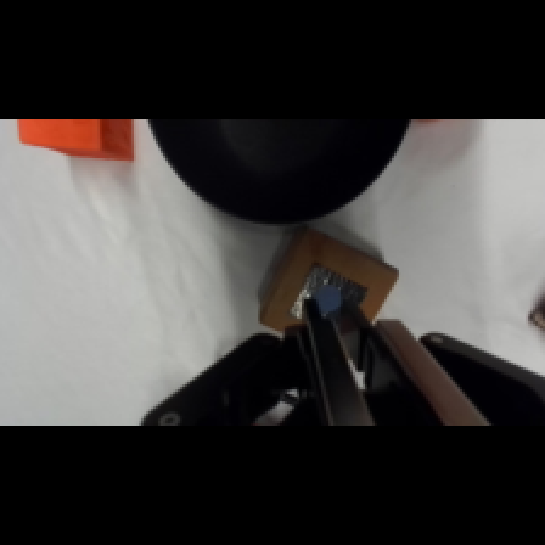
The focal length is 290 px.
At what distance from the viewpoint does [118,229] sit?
26.8cm

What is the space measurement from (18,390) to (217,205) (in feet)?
0.97

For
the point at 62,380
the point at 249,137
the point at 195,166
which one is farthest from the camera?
the point at 62,380

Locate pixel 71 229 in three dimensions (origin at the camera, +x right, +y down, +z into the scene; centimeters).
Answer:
(-18.4, -4.2, 26.8)

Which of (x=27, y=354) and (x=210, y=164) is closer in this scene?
(x=210, y=164)

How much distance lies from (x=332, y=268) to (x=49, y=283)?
10.34 inches

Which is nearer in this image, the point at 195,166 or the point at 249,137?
the point at 195,166

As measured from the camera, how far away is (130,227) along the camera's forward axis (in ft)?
0.88

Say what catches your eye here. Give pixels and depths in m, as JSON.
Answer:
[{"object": "block", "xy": [332, 285], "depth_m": 0.242}, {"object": "black bowl", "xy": [278, 164], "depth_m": 0.254}]

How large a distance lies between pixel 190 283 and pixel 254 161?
12.5 centimetres

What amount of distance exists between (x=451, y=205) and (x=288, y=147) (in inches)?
6.13

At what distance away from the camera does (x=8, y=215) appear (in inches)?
10.42

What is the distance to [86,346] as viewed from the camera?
29.3cm

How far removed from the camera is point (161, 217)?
26.6 cm

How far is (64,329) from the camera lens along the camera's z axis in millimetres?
289

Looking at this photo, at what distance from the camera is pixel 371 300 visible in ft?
0.81

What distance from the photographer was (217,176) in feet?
0.76

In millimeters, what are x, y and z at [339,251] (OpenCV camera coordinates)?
(52, -19, 235)
